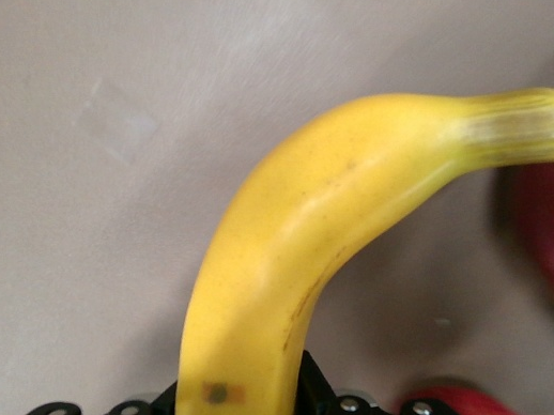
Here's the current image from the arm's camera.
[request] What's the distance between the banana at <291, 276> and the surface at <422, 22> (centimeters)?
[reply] They're about 11.9 centimeters apart.
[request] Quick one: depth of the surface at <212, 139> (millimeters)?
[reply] Its depth is about 172 millimeters.
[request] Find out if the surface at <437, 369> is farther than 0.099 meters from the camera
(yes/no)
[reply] Yes.
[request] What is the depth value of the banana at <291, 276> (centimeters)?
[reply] Around 10.6 centimeters.
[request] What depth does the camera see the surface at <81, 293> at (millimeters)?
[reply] Roughly 185 millimeters.
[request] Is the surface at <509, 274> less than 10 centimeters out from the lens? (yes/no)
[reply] No.
